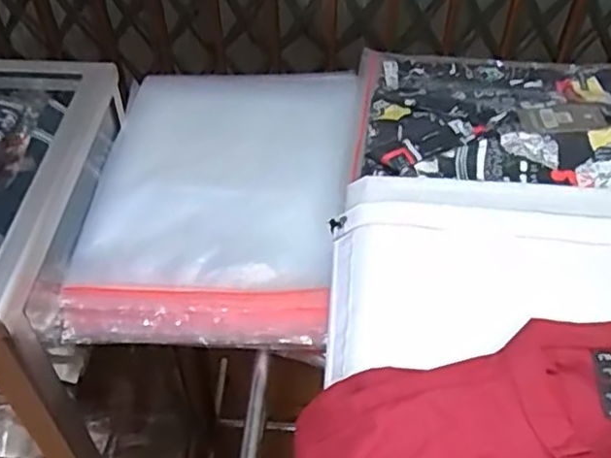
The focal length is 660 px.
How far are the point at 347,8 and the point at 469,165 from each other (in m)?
1.042

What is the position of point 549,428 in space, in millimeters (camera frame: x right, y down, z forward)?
(175, 144, 480)

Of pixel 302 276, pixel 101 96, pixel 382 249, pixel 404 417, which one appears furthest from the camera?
pixel 101 96

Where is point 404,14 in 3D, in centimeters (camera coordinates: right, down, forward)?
(24.2, -52.7, 162.1)

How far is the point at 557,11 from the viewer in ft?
5.250

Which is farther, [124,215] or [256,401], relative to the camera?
[124,215]

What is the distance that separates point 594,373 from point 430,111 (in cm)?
36.0

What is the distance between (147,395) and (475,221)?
93.8 centimetres

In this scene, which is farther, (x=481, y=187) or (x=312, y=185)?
(x=312, y=185)

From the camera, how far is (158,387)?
1336mm

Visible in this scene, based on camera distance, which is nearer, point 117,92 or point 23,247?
point 23,247

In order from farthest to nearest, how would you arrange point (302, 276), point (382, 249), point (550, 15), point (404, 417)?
point (550, 15), point (302, 276), point (382, 249), point (404, 417)

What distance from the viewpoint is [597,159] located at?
2.308 ft

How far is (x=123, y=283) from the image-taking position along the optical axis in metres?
0.689

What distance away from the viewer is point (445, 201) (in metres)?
0.611

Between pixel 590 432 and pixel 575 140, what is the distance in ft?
1.145

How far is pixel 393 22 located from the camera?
1637 mm

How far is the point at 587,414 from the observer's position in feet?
1.608

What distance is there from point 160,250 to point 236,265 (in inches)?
3.33

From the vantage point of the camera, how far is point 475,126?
732mm

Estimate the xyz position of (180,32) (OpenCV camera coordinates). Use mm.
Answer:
(-333, -522, 1743)

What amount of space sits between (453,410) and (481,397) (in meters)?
0.025

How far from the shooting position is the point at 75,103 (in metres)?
0.753
